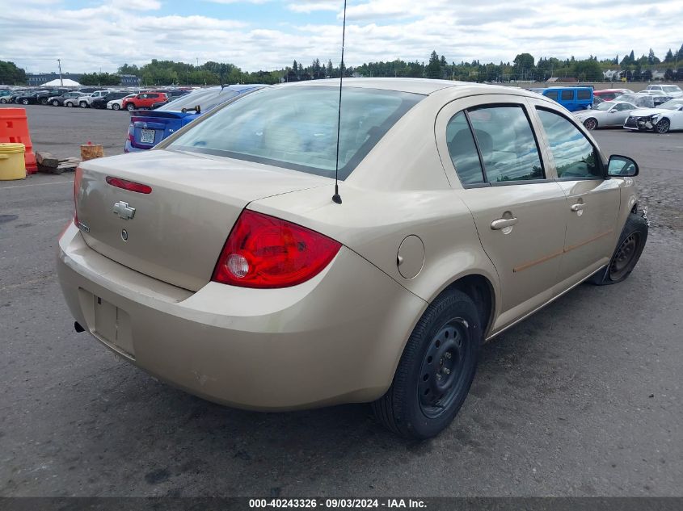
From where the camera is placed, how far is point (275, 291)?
6.68 ft

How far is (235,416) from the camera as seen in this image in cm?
285

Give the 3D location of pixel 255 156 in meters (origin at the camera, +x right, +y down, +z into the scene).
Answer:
(-0.41, -0.48, 2.73)

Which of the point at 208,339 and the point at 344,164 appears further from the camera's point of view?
the point at 344,164

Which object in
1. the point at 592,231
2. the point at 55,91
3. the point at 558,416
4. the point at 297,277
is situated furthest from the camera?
the point at 55,91

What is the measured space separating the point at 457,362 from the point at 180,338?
1.37 meters

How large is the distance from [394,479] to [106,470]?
4.03ft

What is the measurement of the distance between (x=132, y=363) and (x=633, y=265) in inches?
176

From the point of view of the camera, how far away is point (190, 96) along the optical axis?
10.2 m

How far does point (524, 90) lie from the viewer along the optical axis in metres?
3.63

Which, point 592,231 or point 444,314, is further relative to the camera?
point 592,231

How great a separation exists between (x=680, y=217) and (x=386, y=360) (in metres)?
7.08

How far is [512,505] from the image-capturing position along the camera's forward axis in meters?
2.27

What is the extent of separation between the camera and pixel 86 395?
9.80ft

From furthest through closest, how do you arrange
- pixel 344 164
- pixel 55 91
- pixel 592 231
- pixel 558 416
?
pixel 55 91, pixel 592 231, pixel 558 416, pixel 344 164

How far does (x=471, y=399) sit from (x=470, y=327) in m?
0.54

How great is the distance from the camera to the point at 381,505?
7.39 ft

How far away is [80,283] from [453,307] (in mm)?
1686

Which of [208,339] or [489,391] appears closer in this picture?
[208,339]

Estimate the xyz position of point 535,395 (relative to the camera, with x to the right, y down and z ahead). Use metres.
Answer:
(1.07, 0.77, 3.12)

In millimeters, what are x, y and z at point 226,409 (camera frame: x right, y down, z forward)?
(-590, 794, 2906)

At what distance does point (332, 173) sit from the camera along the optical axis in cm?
244

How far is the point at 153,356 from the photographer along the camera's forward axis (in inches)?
87.4
